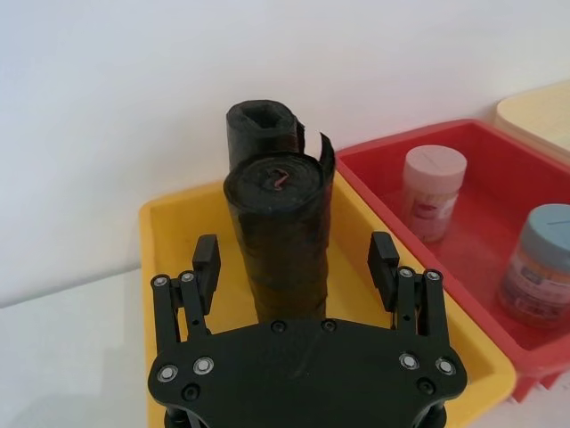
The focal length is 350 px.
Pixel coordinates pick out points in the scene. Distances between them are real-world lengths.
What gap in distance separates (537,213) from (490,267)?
0.304ft

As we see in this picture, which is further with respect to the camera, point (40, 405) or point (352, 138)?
point (352, 138)

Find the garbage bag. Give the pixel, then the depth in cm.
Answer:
(280, 242), 15.0 cm

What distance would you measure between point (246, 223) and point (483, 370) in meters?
0.148

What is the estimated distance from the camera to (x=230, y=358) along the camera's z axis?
104 mm

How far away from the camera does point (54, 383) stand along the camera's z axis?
0.265m

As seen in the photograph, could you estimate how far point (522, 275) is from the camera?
25.0 centimetres

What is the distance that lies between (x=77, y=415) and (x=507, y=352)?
282 millimetres

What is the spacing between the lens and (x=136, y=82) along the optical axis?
0.253 m

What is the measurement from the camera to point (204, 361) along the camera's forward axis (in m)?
0.104

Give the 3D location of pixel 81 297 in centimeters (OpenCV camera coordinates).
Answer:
(-19.1, 7.7, 32.8)

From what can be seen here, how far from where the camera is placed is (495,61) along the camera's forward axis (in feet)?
1.258

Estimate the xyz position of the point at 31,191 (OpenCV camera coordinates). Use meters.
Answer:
(-0.195, -0.018, 0.268)

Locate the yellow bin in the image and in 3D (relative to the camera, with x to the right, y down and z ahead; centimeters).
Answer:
(169,232), at (-10.4, 1.6, 31.8)

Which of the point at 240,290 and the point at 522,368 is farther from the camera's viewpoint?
the point at 240,290

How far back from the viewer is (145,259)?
262 millimetres

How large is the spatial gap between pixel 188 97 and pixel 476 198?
0.322 metres

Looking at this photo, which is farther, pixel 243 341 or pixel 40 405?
pixel 40 405

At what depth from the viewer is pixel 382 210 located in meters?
0.280
